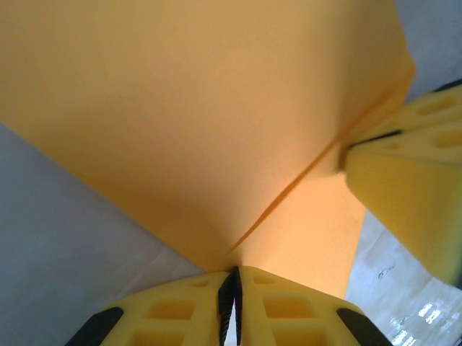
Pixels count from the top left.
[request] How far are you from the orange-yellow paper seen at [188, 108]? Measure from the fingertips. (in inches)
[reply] 2.3in
